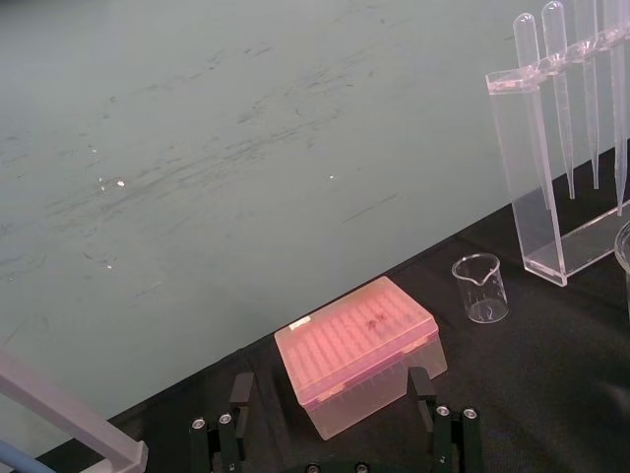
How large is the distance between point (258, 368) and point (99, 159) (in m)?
0.377

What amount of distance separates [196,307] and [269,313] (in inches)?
5.06

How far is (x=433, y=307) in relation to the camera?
1.282ft

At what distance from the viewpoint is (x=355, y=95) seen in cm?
63.9

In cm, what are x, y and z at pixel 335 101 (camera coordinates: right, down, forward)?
(2.7, -21.8, 63.2)

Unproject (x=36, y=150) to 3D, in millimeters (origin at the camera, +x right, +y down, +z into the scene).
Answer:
(-385, -118, 529)

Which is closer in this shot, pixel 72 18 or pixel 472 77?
pixel 72 18

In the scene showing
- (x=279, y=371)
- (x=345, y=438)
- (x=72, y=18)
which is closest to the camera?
(x=345, y=438)

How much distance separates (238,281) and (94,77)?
0.369 meters

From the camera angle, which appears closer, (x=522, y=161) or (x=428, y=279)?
(x=522, y=161)

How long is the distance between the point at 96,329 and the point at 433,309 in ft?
1.765

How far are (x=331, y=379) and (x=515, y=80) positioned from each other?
0.858 feet

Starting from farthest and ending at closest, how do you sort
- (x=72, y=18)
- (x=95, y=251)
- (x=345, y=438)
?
(x=95, y=251), (x=72, y=18), (x=345, y=438)

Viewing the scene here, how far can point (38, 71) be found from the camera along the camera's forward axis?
0.505 meters

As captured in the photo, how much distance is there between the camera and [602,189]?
433mm

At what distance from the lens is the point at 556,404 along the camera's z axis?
0.249 metres

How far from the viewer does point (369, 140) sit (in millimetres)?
670

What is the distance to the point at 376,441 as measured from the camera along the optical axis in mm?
282

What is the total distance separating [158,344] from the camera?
0.669 metres

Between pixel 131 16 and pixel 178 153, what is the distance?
0.613 feet

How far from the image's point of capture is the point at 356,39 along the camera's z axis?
0.614 m

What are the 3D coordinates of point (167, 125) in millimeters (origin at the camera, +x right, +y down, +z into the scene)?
(-220, -162, 568)

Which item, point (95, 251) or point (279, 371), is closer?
point (279, 371)
